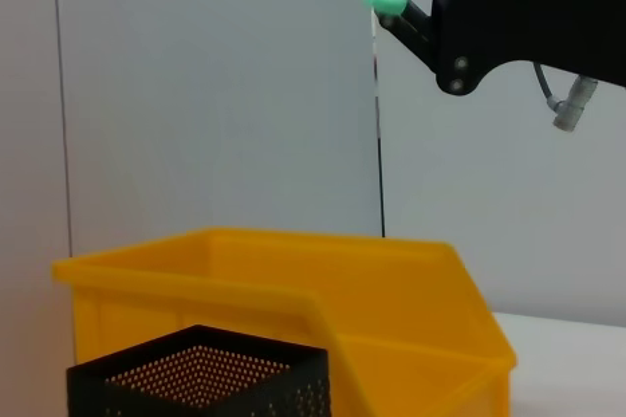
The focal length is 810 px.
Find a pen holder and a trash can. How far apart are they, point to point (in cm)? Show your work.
Pen holder: pixel (200, 388), depth ≈ 34.8 cm
Trash can: pixel (284, 306), depth ≈ 36.5 cm
Difference across the image ≈ 4.7 cm
Depth difference = 36.5 − 34.8 = 1.7 cm
Straight-line distance = √(difference across the image² + depth difference²) = √(4.7² + 1.7²) = 5.0 cm
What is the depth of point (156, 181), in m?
0.60
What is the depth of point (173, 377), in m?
0.34
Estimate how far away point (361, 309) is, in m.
0.49
